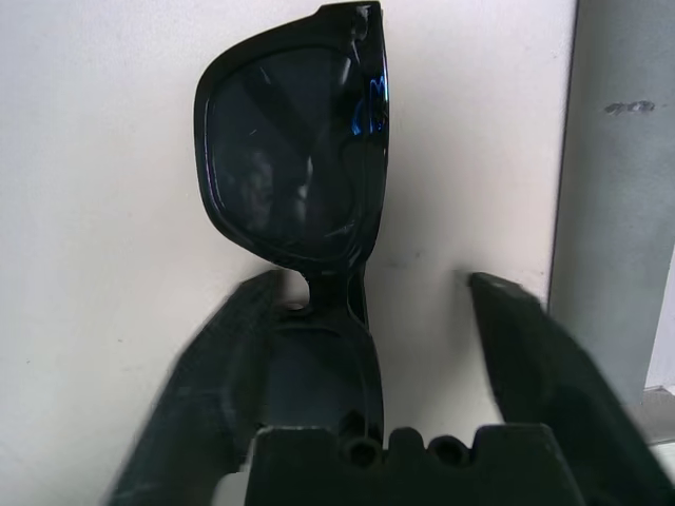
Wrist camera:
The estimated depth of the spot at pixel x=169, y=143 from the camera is 0.113 m.
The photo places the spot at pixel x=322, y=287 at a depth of 0.132 m.
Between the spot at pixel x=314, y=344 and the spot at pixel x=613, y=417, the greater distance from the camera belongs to the spot at pixel x=314, y=344.
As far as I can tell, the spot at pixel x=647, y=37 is 0.103 m from the camera.
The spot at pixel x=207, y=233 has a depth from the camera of 0.122 m.
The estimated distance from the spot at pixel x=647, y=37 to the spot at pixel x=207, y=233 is 0.126 m.
